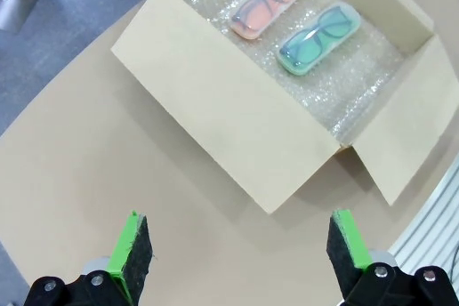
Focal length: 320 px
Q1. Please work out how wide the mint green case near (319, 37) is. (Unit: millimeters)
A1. 56

